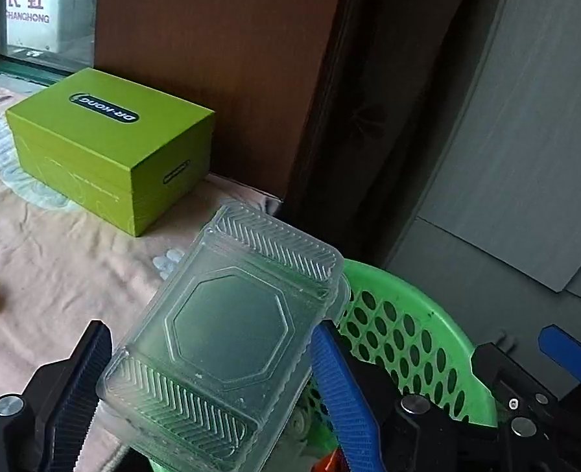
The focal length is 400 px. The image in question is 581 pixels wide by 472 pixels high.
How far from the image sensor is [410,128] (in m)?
0.753

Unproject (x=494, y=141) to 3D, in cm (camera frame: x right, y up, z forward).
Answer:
(34.2, 14.9, 58.4)

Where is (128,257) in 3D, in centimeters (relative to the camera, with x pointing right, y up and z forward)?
(-15.3, -2.1, 35.8)

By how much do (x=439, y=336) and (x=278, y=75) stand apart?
309 millimetres

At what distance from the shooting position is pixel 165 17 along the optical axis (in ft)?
1.307

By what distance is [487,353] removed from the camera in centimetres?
17.7

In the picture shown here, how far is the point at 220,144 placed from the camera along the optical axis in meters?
0.477

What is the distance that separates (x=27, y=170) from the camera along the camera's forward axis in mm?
410

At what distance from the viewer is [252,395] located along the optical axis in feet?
0.387

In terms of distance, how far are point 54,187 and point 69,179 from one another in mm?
43

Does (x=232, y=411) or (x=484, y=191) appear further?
(x=484, y=191)

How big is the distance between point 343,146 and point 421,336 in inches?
19.68

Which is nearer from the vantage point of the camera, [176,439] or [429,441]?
[429,441]

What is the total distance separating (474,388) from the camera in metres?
0.294

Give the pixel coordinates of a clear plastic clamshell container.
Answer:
(226, 347)

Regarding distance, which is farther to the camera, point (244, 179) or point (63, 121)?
point (244, 179)

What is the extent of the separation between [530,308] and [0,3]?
4.304ft

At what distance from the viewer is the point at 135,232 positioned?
37.7 cm
